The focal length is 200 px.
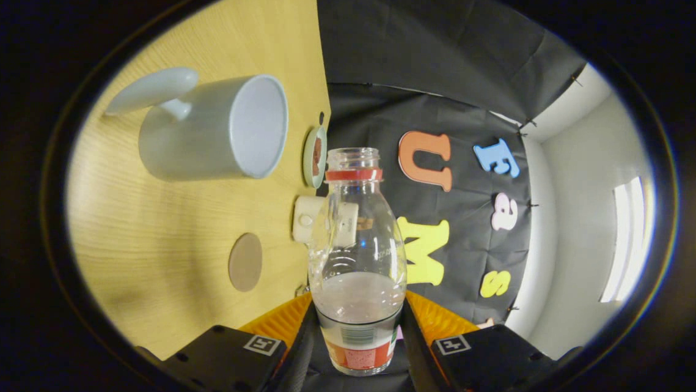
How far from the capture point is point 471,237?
88.8 cm

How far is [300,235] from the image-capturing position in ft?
1.553

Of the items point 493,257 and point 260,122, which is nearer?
point 260,122

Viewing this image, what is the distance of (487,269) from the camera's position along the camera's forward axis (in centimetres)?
87.4

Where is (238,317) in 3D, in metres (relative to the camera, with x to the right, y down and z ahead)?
(-0.175, 0.209, 0.219)

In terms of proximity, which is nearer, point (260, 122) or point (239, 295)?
point (260, 122)

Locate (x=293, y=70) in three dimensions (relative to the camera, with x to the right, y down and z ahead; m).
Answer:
(-0.127, -0.332, 0.357)

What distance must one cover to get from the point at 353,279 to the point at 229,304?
0.795 feet

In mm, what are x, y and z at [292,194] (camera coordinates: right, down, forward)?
(-141, -7, 495)

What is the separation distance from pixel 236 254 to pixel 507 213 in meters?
1.365

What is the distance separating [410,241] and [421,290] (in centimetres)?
28.6

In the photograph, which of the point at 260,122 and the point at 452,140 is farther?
the point at 452,140

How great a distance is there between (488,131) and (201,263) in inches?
61.56

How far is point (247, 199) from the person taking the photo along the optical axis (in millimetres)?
290

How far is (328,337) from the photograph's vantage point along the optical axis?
0.331 feet

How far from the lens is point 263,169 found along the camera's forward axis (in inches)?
4.65

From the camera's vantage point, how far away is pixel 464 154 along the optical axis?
984 mm

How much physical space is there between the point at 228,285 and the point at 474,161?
1244 millimetres

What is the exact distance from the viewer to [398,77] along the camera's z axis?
0.897m

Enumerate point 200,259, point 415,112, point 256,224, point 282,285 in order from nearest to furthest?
point 200,259 → point 256,224 → point 282,285 → point 415,112

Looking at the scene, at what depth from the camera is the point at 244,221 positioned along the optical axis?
0.281m

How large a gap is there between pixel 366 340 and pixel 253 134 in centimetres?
15.3

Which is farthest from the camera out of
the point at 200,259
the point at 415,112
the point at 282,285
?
the point at 415,112
